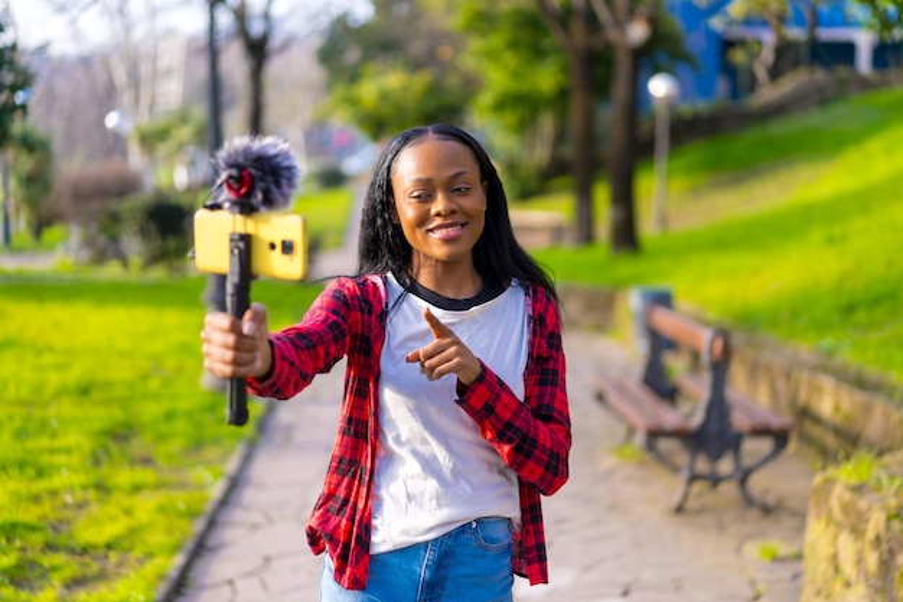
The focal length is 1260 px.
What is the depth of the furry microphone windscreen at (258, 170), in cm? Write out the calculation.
Endpoints: (213, 175), (300, 175)
Physical size: about 16.1 cm
Apparent size = 300 - 213 = 87 px
Distance = focal length * physical size / apparent size = 1260 * 16.1 / 87 = 233.2 cm
